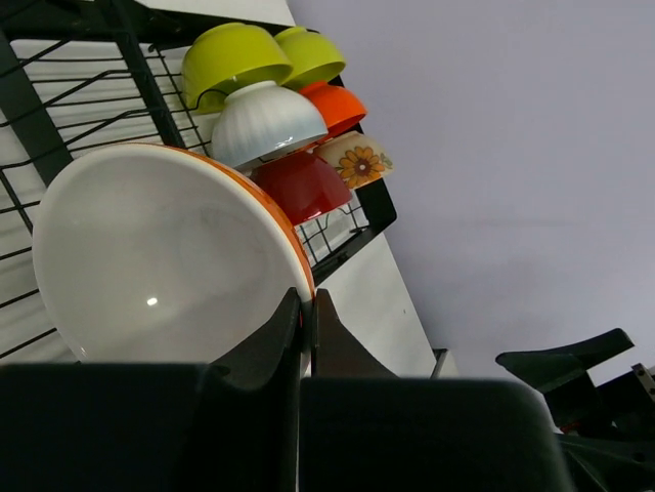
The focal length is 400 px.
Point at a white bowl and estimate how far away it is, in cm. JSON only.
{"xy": [167, 256], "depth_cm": 18.2}
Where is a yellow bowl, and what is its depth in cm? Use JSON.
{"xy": [235, 55], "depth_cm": 34.9}
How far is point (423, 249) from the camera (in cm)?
74.1
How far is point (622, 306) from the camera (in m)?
0.62
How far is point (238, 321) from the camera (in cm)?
18.3
